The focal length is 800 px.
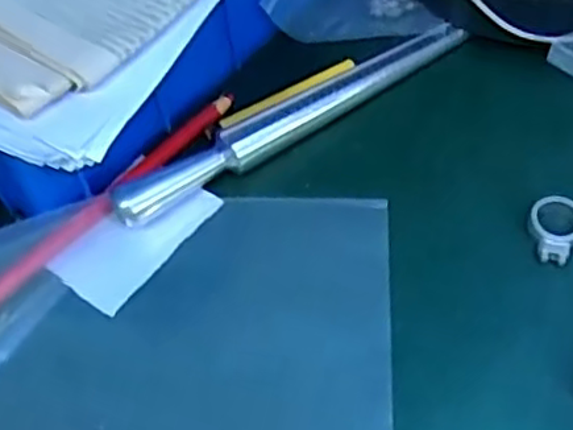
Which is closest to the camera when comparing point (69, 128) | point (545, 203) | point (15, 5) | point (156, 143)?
point (69, 128)

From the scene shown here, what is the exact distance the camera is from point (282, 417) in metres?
0.339

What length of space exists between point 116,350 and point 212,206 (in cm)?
8.4

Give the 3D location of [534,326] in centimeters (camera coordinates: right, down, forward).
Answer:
(10.9, 4.9, 34.9)

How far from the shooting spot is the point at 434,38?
0.438 meters

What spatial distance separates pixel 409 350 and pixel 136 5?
7.33 inches

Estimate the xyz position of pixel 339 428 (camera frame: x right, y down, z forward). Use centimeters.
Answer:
(2.2, 8.8, 33.1)

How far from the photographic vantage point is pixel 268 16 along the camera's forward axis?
0.432 m

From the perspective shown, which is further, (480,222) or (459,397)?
(480,222)

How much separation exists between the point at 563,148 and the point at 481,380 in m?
0.137

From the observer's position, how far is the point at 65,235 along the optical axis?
1.249ft

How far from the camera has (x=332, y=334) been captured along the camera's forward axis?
0.358 m

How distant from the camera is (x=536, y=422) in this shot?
0.324m

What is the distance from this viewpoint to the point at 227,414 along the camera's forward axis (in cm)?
34.2

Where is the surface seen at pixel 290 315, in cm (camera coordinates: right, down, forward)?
(0.2, 4.6, 36.7)

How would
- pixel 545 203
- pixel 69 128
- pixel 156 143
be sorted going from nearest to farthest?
pixel 69 128 → pixel 545 203 → pixel 156 143

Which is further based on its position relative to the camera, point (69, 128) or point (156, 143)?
point (156, 143)

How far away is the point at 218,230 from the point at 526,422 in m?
0.167

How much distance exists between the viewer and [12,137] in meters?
0.302

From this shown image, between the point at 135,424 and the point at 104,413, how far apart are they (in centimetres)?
1.4

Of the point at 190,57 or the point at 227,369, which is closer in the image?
the point at 227,369

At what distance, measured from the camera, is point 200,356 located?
35.8 cm

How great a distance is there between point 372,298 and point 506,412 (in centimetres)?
7.6
